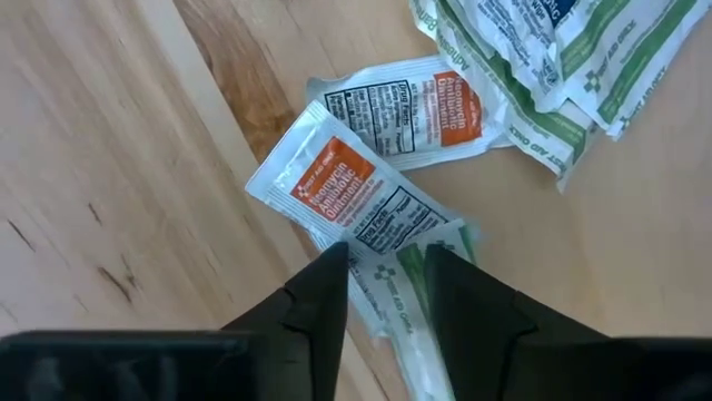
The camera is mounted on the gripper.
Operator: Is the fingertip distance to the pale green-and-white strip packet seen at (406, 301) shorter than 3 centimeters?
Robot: Yes
